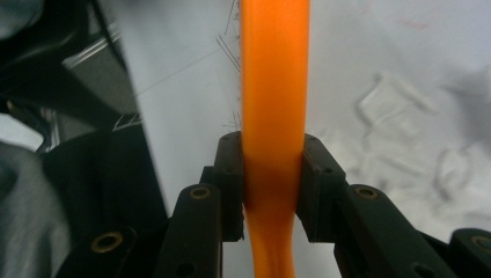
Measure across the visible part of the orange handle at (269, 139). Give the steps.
Actual size ≈ 2.1 cm
Edges: (242, 139), (302, 139)
Apparent size = 302 - 242 = 60 px
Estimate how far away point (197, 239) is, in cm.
5.4
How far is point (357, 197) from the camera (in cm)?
6.9
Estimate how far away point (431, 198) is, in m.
0.148
